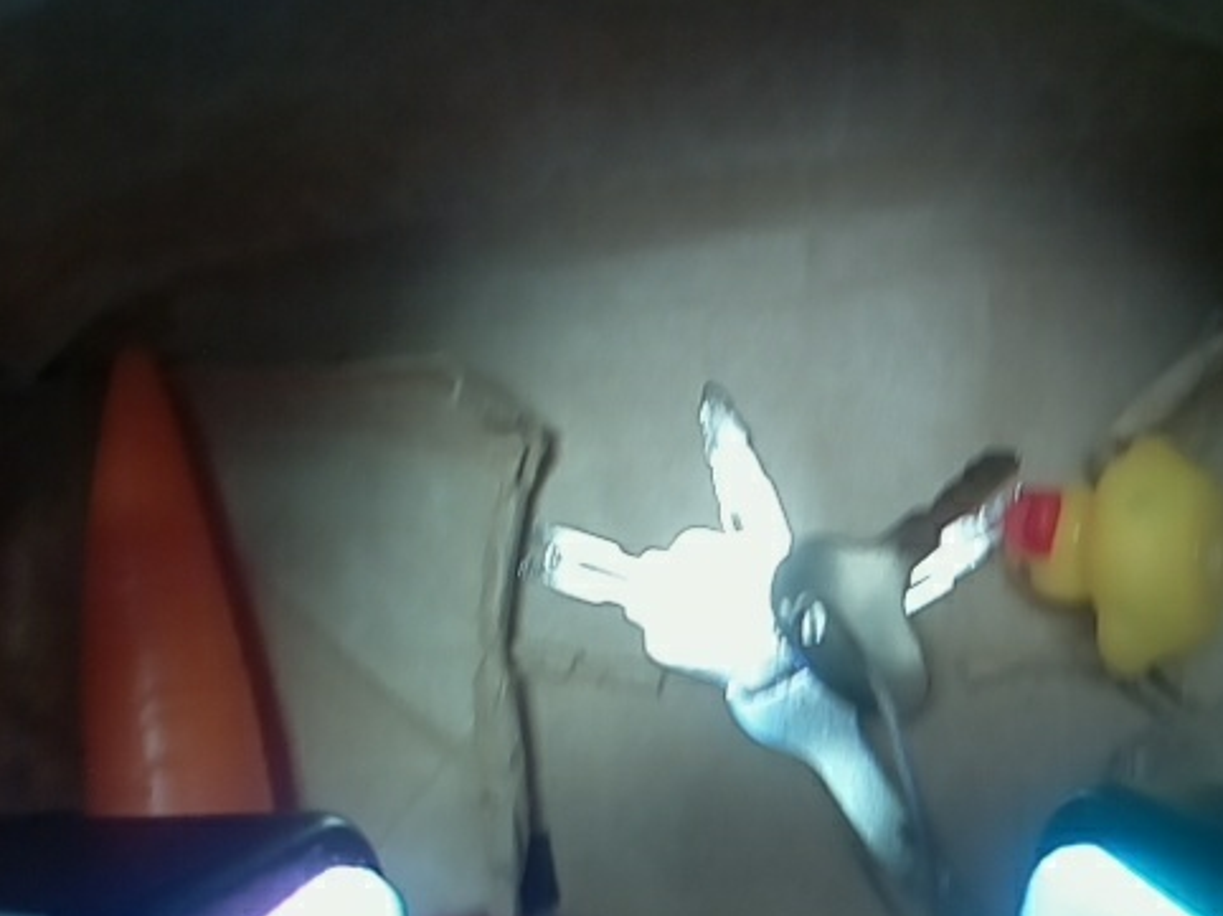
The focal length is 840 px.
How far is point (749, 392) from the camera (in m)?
0.144
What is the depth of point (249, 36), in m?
0.101
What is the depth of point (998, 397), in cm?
14.0
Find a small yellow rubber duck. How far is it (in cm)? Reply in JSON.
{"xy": [1135, 544], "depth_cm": 11.4}
